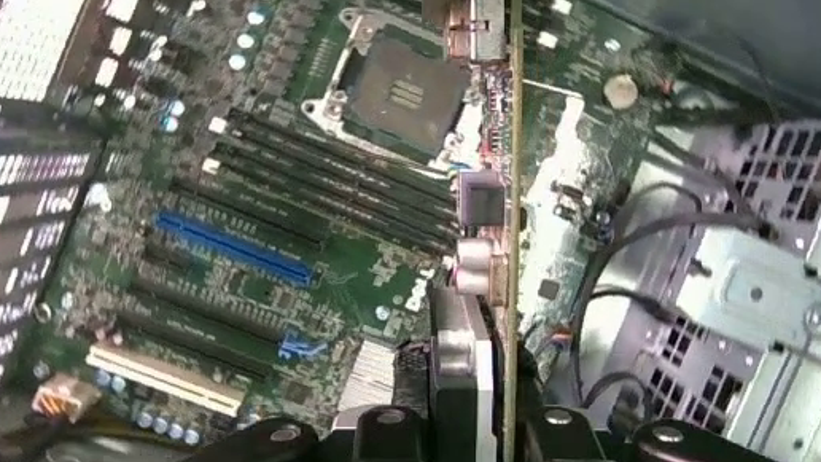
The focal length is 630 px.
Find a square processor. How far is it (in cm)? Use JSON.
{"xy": [408, 94], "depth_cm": 35.4}
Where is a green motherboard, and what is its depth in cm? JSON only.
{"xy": [295, 131], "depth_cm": 34.9}
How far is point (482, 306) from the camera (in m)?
0.14
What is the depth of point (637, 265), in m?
0.38
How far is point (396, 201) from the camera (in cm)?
35.7
